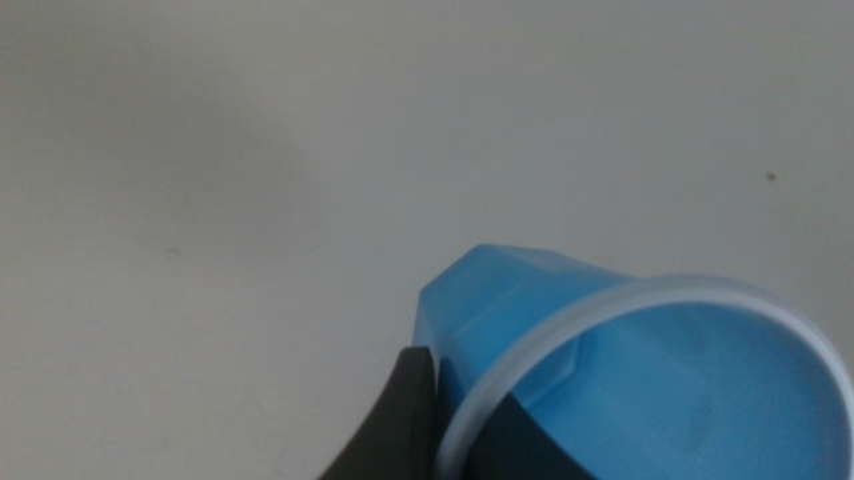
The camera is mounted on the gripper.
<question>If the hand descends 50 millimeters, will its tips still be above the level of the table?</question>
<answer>Yes</answer>
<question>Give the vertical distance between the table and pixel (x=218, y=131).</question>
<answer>0 millimeters</answer>
